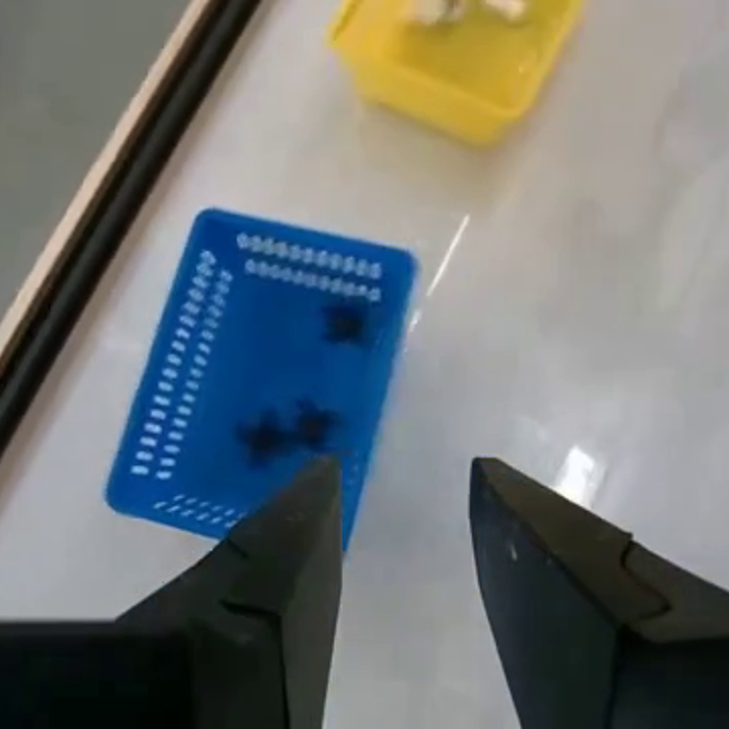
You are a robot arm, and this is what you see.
sideways and up-down gripper shift to the yellow basket at x=497, y=51: right by 7.9 centimetres, up by 10.2 centimetres
the blue basket at x=276, y=341 left-right relation to gripper: left
depth of the yellow basket at x=497, y=51: 39.6 centimetres
